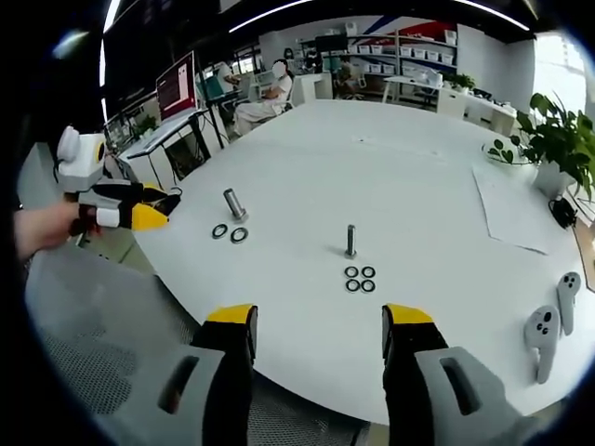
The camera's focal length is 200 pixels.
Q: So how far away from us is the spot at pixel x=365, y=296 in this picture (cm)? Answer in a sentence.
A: From the lens, the spot at pixel x=365, y=296 is about 23.1 centimeters away.
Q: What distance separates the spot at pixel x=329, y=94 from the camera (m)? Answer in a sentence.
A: In camera coordinates, the spot at pixel x=329, y=94 has a depth of 3.637 meters.
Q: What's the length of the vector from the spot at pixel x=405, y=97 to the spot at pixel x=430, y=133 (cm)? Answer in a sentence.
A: The estimated distance from the spot at pixel x=430, y=133 to the spot at pixel x=405, y=97 is 468.1 centimeters.
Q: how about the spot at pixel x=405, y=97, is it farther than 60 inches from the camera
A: yes
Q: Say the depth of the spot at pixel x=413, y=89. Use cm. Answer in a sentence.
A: The range from the camera to the spot at pixel x=413, y=89 is 343.3 centimeters.
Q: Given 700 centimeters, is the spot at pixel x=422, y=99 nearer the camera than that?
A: yes
